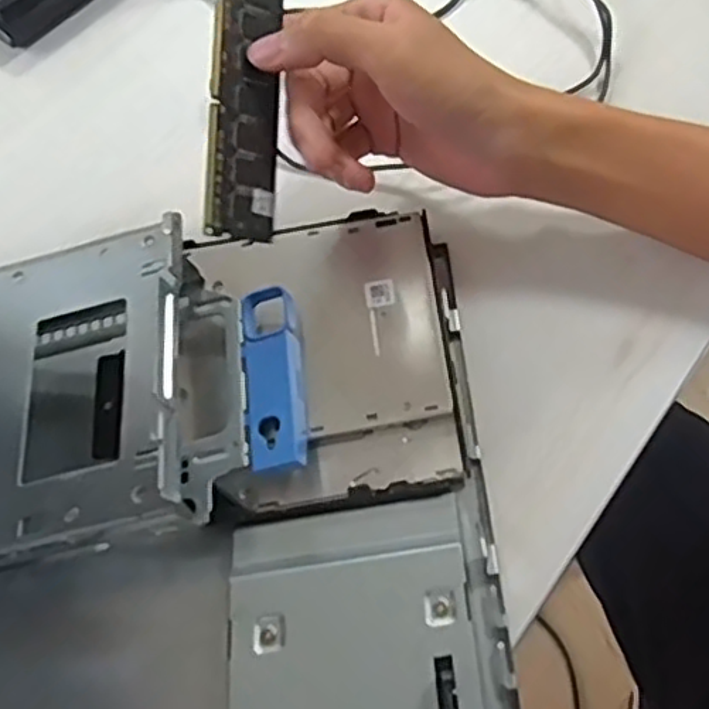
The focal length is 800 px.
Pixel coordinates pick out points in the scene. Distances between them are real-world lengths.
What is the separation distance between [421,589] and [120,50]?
0.363m

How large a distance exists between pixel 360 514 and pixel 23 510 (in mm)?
125

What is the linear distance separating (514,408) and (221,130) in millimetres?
173

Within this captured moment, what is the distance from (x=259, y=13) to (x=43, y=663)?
10.85 inches

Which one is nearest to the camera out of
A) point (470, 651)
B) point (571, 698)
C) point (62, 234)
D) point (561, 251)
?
point (470, 651)

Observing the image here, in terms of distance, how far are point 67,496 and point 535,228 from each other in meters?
0.235

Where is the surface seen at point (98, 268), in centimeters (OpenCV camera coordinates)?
(-10.8, -3.9, 36.2)

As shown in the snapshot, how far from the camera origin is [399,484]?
343 mm

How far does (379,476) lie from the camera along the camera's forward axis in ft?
1.137

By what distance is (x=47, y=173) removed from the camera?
1.523 feet

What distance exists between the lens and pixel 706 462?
1.818 feet

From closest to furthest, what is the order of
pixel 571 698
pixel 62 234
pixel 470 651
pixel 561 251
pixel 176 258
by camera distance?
pixel 470 651 < pixel 176 258 < pixel 561 251 < pixel 62 234 < pixel 571 698

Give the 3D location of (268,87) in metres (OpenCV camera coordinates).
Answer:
(-0.035, -0.112, 0.333)

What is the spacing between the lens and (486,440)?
0.354 m

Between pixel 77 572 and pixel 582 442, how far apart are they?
0.219 metres

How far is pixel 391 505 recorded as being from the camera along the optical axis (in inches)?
13.36

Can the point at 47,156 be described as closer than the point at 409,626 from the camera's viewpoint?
No

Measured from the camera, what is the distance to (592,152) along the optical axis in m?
0.334

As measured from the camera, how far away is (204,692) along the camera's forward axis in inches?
13.39

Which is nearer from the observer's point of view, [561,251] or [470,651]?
[470,651]

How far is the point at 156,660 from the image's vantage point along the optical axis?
0.348 m

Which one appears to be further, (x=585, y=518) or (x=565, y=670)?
(x=565, y=670)

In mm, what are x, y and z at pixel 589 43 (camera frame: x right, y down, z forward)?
(137, -181, 436)
